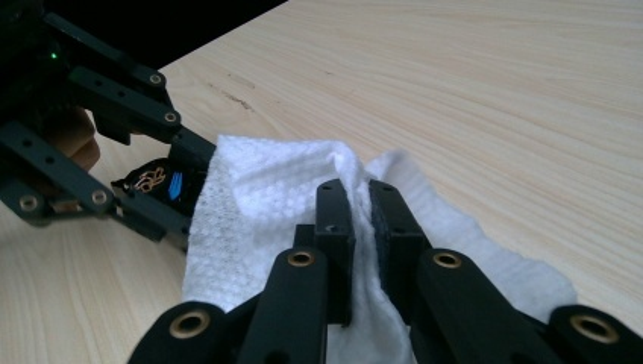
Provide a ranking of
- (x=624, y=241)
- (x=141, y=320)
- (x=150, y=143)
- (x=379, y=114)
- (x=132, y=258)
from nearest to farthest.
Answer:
(x=624, y=241) → (x=141, y=320) → (x=132, y=258) → (x=379, y=114) → (x=150, y=143)

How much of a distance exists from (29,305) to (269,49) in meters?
0.325

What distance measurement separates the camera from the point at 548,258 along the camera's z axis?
0.156m

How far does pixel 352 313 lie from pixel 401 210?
2.9cm

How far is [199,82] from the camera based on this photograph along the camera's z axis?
1.224ft

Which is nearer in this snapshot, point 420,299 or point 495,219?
point 420,299

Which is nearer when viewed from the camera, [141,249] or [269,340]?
[269,340]

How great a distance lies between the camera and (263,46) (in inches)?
15.80

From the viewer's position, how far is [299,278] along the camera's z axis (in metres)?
0.063

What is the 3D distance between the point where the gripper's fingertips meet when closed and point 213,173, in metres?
0.069

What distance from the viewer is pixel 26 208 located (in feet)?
0.423

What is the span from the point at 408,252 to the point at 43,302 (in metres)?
0.243

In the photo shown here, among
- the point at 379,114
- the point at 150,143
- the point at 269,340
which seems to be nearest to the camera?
the point at 269,340

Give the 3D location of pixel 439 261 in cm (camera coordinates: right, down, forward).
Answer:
(2.4, 1.6, 6.8)

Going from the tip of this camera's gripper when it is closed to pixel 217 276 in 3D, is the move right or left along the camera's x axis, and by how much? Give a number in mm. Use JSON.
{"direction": "left", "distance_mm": 48}

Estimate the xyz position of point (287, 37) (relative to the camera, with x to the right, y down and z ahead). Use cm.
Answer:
(-4.1, -17.8, 40.4)

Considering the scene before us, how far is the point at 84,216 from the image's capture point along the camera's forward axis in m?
0.140

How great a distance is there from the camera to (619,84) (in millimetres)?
223

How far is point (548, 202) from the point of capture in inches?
6.91

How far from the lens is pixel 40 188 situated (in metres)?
0.136

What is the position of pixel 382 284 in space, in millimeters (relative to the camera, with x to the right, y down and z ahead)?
(15, 25, 80)

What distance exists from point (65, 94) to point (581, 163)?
0.272 meters

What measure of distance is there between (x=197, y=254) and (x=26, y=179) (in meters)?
0.078

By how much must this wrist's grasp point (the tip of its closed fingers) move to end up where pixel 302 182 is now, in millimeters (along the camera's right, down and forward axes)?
(-16, -6, 24)

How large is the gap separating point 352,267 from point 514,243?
121 millimetres

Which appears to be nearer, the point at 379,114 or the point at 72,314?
the point at 72,314

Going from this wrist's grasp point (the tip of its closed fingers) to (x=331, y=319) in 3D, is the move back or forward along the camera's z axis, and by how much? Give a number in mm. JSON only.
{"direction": "back", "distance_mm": 35}
